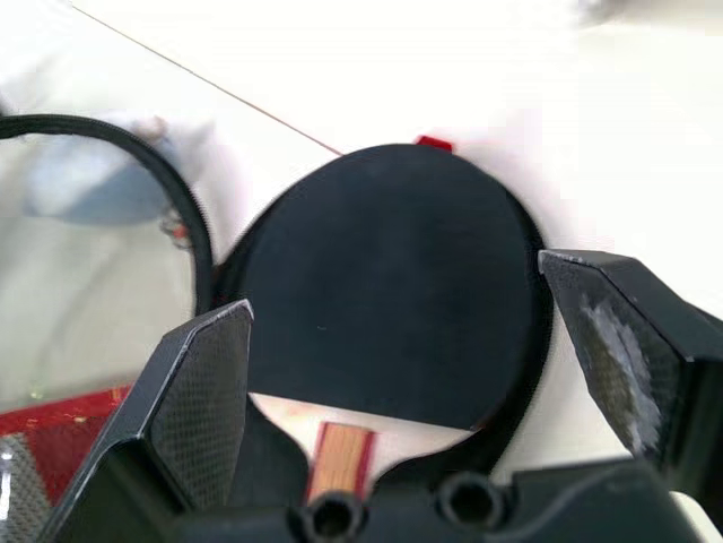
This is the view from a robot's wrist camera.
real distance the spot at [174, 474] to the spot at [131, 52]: 38.3 centimeters
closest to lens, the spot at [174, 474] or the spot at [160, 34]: the spot at [174, 474]
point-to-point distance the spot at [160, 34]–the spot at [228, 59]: 7.4 centimeters
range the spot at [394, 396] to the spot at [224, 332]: 11.7 centimeters
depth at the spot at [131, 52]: 35.1 centimeters
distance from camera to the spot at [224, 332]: 8.9 centimeters
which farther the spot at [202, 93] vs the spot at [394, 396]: the spot at [202, 93]
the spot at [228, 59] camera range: 33.4 centimeters
